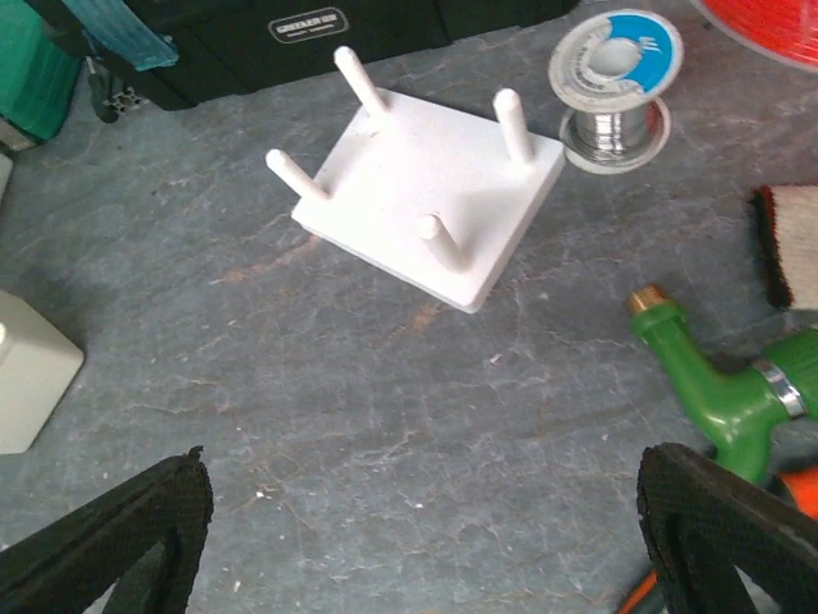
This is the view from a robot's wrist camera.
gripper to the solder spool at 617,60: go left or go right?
right
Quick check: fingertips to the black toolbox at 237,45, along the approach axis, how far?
0.355 metres
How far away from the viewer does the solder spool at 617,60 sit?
0.257 metres
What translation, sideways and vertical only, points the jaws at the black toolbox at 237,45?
left: 0.137 metres / up: 0.080 metres
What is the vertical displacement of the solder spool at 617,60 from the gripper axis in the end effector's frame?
up: 0.070 metres
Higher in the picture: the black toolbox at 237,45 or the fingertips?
the black toolbox at 237,45
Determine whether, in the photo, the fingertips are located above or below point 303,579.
above
